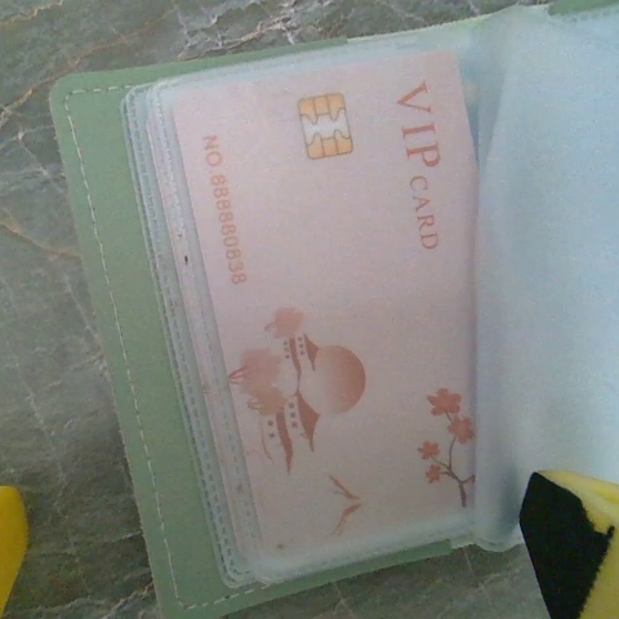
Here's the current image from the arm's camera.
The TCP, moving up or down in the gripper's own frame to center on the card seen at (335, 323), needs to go 0.029 m up.
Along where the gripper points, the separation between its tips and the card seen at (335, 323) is 0.015 m.
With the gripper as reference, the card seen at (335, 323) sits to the right.
